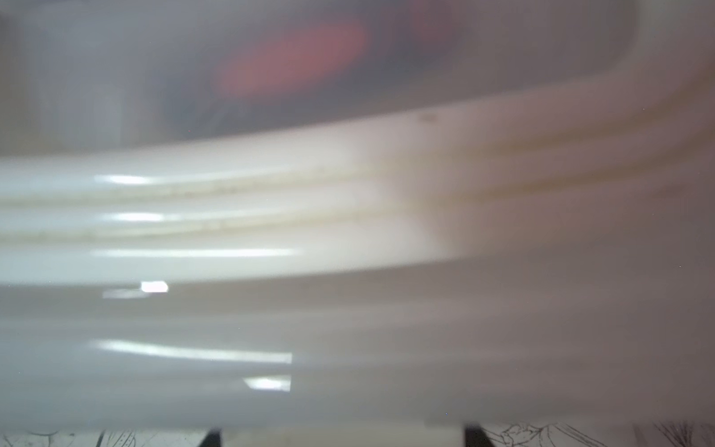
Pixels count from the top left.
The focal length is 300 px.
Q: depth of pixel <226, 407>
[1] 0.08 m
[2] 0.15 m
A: 2
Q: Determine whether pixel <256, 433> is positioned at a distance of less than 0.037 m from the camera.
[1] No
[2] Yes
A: 1
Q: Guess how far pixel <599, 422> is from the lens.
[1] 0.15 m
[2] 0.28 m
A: 1
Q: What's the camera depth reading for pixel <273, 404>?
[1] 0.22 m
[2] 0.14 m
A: 2
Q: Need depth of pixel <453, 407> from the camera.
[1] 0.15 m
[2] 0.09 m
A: 1
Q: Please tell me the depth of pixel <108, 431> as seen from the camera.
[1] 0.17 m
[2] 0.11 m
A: 1
